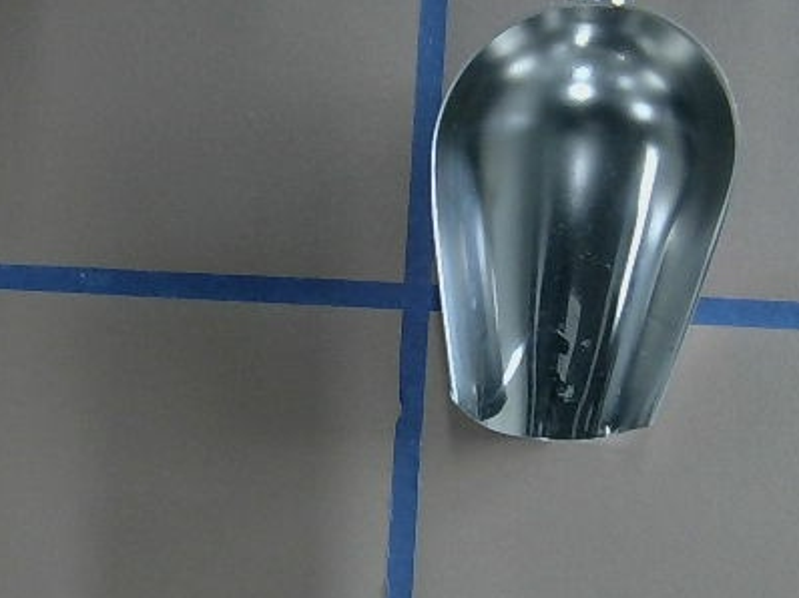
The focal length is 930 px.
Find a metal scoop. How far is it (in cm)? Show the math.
Pixel: (585, 235)
Edges: (432, 146), (735, 146)
Size in the image = 735 − 432 = 303 px
True size ≈ 9.7 cm
Distance = focal length × true size / size in the image = 930 × 9.7 / 303 = 29.8 cm
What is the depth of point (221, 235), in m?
0.35
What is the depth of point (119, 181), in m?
0.35
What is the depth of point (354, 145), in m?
0.35
